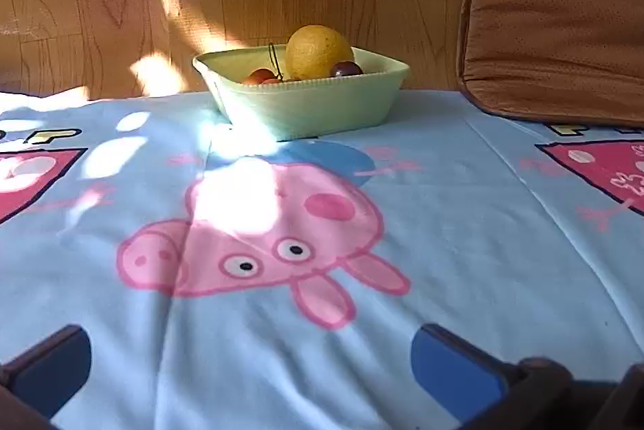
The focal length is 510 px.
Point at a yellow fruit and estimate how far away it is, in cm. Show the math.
Location: (317, 51)
Endpoints: (288, 70), (340, 34)
Span in the image = √((340 − 288)² + (70 − 34)²) = 63 px
True span ≈ 5.9 cm
Distance = focal length × true span / span in the image = 510 × 5.9 / 63 = 47.8 cm
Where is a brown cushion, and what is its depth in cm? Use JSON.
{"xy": [574, 12], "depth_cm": 52.1}
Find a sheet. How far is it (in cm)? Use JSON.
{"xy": [260, 357], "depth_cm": 22.4}
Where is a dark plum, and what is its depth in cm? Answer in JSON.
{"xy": [346, 70], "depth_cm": 42.1}
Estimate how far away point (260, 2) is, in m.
0.561
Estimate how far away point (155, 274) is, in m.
0.272
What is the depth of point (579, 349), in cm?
20.9
